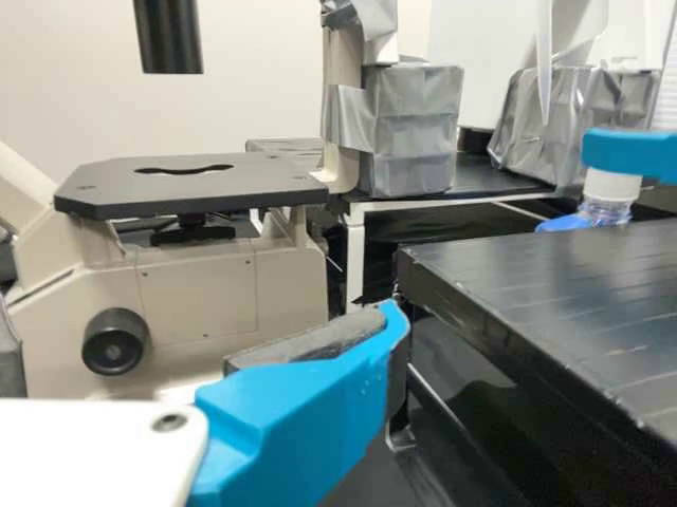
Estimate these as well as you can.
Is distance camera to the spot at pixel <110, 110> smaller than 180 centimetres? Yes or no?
Yes
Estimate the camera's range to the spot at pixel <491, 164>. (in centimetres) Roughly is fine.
About 58 centimetres
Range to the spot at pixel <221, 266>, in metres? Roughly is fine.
About 0.37 metres
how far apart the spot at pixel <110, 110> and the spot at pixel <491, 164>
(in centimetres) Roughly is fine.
About 92 centimetres
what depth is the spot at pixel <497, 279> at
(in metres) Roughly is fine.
About 0.25 metres
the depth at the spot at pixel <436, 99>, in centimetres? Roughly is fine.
About 40 centimetres
